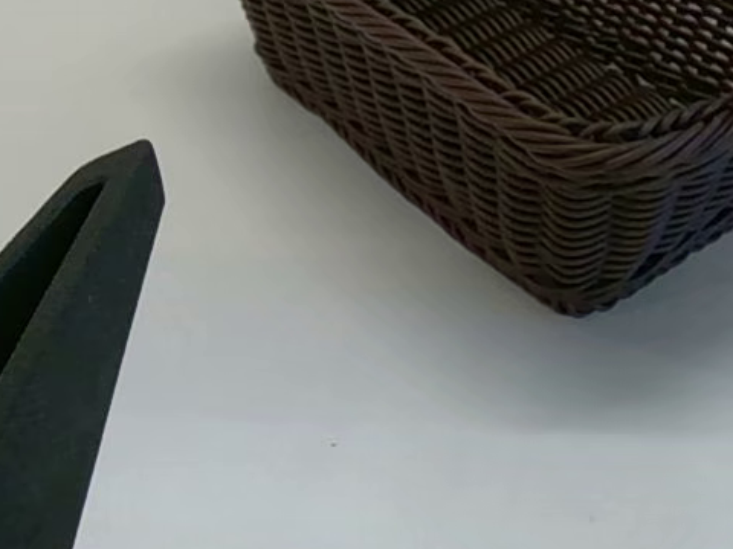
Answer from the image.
the surface at (483, 75) camera depth: 35.6 centimetres
the dark basket at (558, 37) depth value: 59.5 centimetres
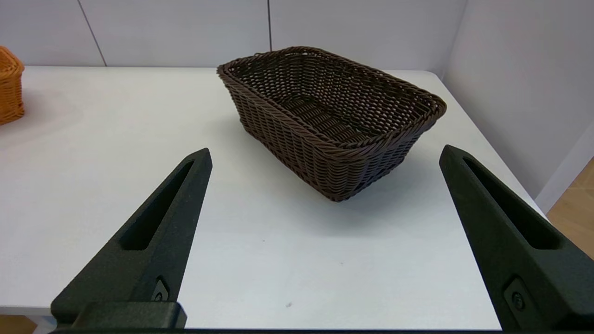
the dark brown basket at (332, 118) camera depth: 59.2 centimetres
the desk at (116, 120) depth value: 57.8 centimetres
